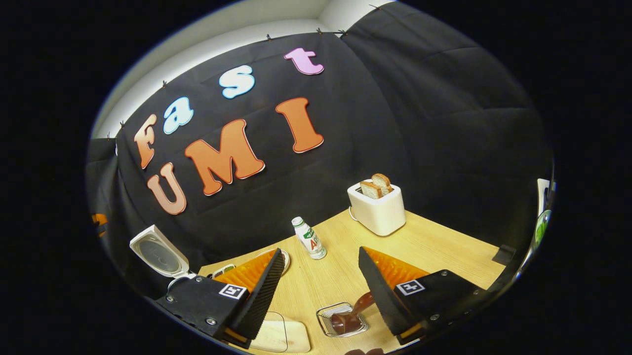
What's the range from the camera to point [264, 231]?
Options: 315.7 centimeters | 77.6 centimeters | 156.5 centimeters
77.6 centimeters
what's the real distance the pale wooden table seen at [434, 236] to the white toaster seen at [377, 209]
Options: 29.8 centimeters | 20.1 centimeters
20.1 centimeters
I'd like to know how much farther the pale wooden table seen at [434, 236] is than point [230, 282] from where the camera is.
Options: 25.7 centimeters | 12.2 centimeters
25.7 centimeters
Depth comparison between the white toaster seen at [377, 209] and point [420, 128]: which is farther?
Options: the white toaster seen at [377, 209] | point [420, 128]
point [420, 128]
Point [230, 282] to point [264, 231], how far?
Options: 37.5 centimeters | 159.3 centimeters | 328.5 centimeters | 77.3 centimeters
77.3 centimeters
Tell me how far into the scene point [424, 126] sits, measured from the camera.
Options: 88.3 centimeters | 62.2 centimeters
62.2 centimeters
